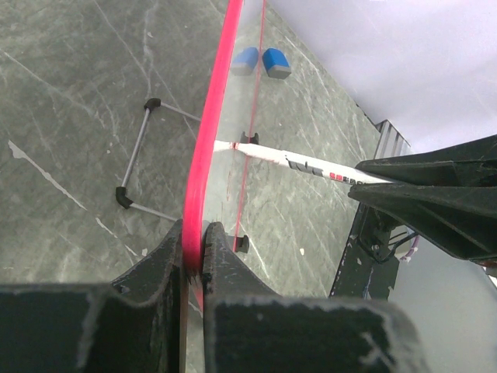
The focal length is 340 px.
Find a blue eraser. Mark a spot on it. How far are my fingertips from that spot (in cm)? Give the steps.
Where the fingertips would meet: pixel (199, 228), depth ≈ 14.9 cm
Blue eraser: pixel (275, 61), depth ≈ 59.8 cm
Forward = object depth − fingertip depth = 59.8 − 14.9 = 44.9 cm
Right of the fingertips ≈ 11.7 cm
Down from the fingertips ≈ -24.4 cm
Straight-line distance = √(forward² + right² + down²) = √(44.9² + 11.7² + (-24.4)²) = 52.4 cm
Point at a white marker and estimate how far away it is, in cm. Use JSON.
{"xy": [343, 174], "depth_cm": 20.6}
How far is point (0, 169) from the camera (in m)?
0.32
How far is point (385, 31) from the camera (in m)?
0.68
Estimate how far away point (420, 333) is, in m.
0.58
